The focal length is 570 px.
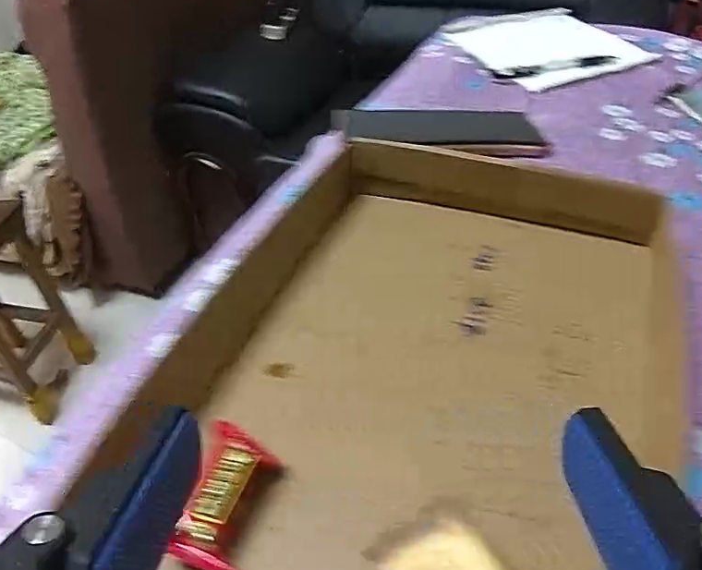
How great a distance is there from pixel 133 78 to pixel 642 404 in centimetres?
127.5

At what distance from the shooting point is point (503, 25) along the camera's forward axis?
0.610m

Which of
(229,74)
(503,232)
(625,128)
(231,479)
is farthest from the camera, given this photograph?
(229,74)

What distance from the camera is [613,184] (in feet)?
0.973

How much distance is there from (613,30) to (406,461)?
61.4cm

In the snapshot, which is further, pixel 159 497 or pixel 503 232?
pixel 503 232

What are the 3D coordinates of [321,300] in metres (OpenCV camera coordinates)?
(-0.015, 0.008, 0.301)

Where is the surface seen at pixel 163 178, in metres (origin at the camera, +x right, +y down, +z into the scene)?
(-0.484, -0.267, 1.382)

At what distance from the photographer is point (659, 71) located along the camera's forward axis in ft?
1.661

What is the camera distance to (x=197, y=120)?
1.260m

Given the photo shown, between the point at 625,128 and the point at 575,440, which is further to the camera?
the point at 625,128

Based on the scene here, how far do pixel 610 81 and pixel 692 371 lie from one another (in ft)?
1.219

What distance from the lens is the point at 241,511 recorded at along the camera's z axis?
0.695 feet

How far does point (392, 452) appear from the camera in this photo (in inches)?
8.93

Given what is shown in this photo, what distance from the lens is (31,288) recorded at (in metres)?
1.577

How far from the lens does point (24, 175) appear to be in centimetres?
137.3

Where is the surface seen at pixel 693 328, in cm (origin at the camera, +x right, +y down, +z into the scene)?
(17.8, 2.5, 25.7)

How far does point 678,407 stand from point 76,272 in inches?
61.64

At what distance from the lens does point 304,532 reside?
0.203 meters

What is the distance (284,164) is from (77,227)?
23.76 inches

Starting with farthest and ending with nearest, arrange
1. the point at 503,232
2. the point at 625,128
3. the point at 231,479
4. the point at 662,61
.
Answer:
1. the point at 662,61
2. the point at 625,128
3. the point at 503,232
4. the point at 231,479

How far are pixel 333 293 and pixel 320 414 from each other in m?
0.079
